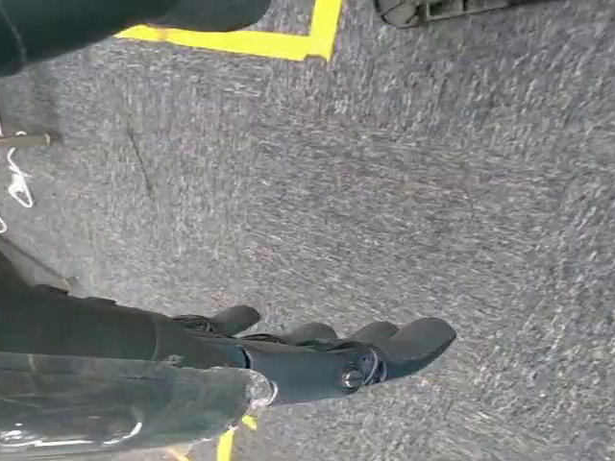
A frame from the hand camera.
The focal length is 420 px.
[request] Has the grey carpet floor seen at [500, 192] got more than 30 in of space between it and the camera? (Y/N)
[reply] N
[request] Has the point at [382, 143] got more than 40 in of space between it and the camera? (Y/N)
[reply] N
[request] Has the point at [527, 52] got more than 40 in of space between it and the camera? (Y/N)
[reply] N
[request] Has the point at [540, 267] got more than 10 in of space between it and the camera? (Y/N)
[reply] Y
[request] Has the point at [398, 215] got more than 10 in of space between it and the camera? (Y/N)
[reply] Y
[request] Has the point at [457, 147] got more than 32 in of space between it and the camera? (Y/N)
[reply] N
